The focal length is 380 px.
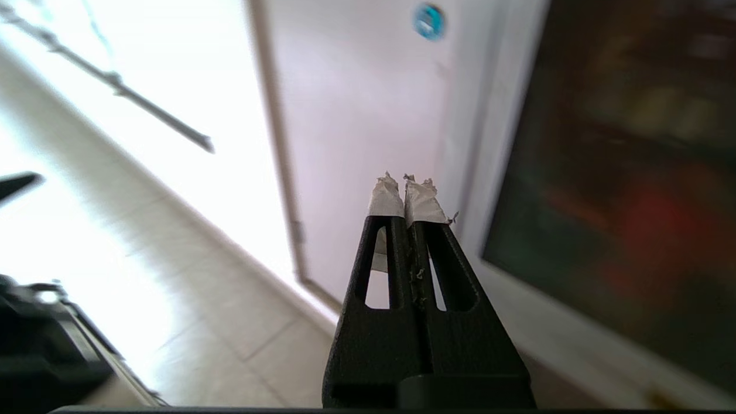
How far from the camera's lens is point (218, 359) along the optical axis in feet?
4.772

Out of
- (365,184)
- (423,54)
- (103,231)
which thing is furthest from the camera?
(103,231)

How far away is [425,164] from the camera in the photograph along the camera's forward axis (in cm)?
75.7

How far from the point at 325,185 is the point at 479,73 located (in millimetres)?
725

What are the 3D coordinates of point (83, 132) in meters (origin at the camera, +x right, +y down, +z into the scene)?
(-2.025, -0.534, 2.667)

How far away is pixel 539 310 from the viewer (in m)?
0.453

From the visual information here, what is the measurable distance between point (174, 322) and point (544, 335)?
1.557m

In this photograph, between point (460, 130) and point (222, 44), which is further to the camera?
point (222, 44)

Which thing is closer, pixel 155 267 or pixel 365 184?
pixel 365 184

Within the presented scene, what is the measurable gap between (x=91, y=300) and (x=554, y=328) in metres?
1.924

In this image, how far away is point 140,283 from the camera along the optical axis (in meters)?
1.741

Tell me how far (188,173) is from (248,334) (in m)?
0.782

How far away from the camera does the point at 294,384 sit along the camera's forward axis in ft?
4.505

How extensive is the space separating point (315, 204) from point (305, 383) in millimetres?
705

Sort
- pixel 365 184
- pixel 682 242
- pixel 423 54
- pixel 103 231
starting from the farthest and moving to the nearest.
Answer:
pixel 103 231
pixel 365 184
pixel 423 54
pixel 682 242

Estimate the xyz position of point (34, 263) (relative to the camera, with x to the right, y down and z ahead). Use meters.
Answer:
(-1.639, 0.279, 1.845)

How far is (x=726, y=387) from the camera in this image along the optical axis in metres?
0.368

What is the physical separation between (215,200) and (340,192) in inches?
34.32

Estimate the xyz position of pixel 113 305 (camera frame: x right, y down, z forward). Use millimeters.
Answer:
(-1121, 436, 1653)

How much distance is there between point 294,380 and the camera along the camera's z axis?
1.384m

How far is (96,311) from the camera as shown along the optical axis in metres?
1.633

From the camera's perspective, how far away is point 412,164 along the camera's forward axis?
781 millimetres

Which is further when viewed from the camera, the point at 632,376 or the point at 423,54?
the point at 423,54
